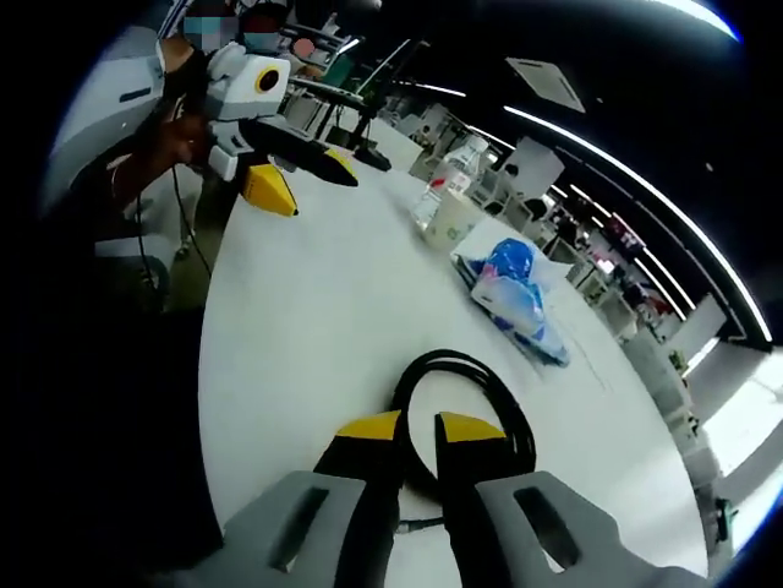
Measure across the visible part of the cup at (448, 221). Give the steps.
Physical size ≈ 5.5 cm
Endpoints: (434, 214), (468, 231)
Apparent size = sqrt((468 - 434)^2 + (231 - 214)^2) = 38 px
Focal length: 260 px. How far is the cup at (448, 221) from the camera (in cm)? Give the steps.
Depth = focal length * physical size / apparent size = 260 * 5.5 / 38 = 37.6 cm
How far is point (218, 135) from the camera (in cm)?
13.2
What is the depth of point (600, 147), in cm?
294.1
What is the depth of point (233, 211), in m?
0.208
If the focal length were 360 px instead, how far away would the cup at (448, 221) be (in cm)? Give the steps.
Depth = focal length * physical size / apparent size = 360 * 5.5 / 38 = 52.1 cm
